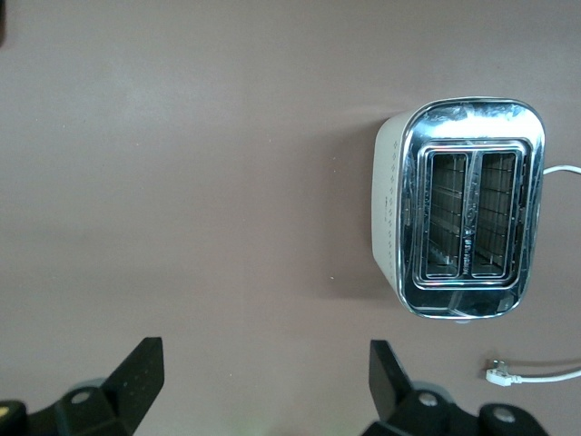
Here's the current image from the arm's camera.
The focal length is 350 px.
Q1. If the hand keeps moving straight where it points, how far until the fingertips are level with the toaster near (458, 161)? Report lengths in cm.
A1. 23.2

Q2. Does the hand have to go higher or lower in its camera image to point at the toaster?
A2. up

Q3. how far left-right is the toaster relative to the hand
Report lengths in cm.
A3. 19.6 to the right

